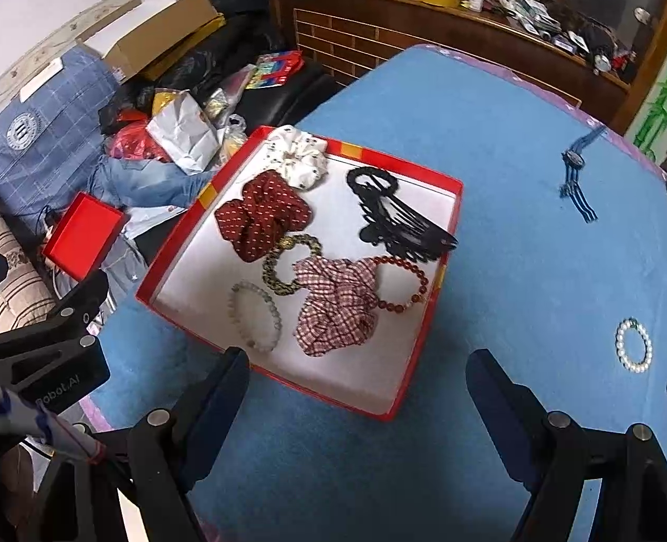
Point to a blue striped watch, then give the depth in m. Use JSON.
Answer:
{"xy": [574, 159], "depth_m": 0.384}

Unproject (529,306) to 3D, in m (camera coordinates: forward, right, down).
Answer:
(0.291, 0.204, 0.038)

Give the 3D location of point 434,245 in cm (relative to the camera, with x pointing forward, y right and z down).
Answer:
(28.8, 9.3, -2.4)

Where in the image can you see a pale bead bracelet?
(253, 317)

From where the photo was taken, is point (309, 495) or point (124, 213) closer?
point (309, 495)

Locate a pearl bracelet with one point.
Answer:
(633, 345)

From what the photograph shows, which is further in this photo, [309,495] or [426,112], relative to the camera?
[426,112]

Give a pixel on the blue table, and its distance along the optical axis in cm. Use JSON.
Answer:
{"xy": [521, 112], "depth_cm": 45.3}

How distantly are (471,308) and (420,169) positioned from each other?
16.5 centimetres

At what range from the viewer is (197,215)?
0.334 m

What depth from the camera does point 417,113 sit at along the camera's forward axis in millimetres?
444

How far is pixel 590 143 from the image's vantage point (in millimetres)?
422

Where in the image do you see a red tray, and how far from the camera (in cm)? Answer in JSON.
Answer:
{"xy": [329, 370], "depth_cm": 27.0}

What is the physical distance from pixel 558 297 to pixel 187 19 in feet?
3.665

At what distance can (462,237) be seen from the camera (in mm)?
334

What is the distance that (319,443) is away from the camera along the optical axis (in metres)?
0.244

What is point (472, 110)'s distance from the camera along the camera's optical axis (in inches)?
17.68

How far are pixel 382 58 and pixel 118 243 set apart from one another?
0.938 m

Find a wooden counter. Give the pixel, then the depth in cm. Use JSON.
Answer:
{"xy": [468, 30], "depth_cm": 58.3}

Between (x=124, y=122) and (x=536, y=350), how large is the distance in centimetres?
110.7

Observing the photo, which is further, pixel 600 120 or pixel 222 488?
pixel 600 120

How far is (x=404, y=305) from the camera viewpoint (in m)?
0.292

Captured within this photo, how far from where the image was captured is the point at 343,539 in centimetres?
20.0
